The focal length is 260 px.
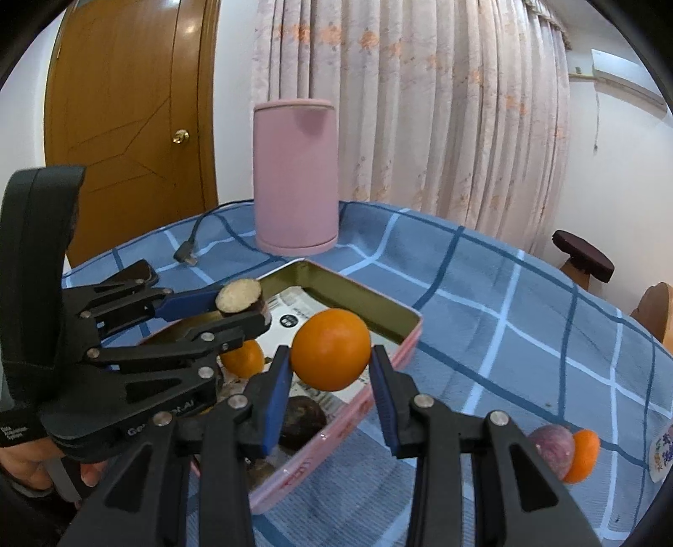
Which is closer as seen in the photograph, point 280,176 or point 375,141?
point 280,176

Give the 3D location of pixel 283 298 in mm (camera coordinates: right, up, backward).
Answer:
(-49, -12, -280)

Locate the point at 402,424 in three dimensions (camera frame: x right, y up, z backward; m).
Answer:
(0.023, -0.042, -0.070)

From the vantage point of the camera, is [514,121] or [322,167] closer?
[322,167]

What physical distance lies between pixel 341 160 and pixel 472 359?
38.07 inches

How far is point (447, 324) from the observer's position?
0.264 meters

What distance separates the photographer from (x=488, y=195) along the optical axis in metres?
1.271

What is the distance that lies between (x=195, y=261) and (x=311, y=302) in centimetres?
20.4

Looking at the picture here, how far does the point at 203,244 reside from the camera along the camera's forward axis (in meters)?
0.385

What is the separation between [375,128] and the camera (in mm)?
893

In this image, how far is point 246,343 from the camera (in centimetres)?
18.9

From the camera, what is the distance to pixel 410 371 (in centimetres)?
21.4

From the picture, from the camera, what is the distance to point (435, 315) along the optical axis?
10.91 inches

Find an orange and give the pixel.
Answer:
[585,455]

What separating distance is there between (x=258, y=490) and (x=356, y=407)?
0.252 feet

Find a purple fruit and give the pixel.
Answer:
(551,448)

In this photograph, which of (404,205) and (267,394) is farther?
(404,205)

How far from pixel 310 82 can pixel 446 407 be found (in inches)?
41.63

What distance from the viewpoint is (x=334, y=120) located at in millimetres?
303
